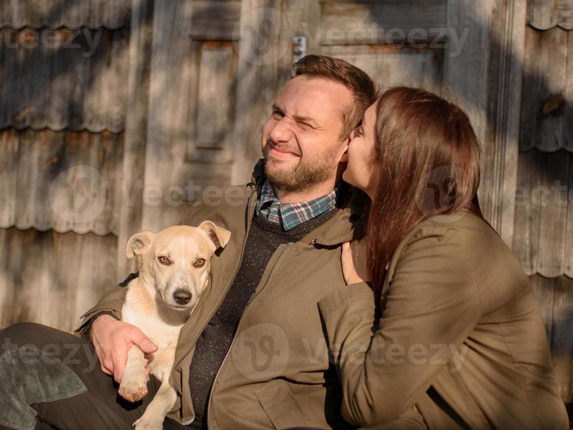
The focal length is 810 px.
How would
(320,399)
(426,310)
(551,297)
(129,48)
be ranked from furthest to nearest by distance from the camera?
1. (129,48)
2. (551,297)
3. (320,399)
4. (426,310)

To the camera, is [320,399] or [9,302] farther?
[9,302]

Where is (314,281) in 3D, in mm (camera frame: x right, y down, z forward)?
(96, 226, 2725)

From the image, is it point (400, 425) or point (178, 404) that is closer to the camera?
point (400, 425)

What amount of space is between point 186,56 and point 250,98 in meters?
0.50

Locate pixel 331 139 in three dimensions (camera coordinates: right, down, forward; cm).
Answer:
(17, -28, 303)

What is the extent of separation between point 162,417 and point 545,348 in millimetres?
1273

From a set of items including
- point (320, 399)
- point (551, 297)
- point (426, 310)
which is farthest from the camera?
point (551, 297)

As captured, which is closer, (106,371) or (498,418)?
(498,418)

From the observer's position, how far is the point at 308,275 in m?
2.74

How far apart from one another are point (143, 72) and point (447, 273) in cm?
323

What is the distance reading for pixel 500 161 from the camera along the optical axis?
4.22 meters

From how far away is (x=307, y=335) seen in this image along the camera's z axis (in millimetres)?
2628

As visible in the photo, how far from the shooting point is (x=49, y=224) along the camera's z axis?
17.2ft

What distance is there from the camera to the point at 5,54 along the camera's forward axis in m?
5.36

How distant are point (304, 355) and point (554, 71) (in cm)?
239

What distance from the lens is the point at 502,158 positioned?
4.21 meters

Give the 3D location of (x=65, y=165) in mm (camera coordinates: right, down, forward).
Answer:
(-1412, -318, 5215)

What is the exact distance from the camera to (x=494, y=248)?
2.33m

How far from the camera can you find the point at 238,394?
2.63 meters

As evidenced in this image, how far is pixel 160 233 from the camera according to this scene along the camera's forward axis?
126 inches

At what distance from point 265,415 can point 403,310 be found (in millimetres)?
657

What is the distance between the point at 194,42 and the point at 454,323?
3.10m
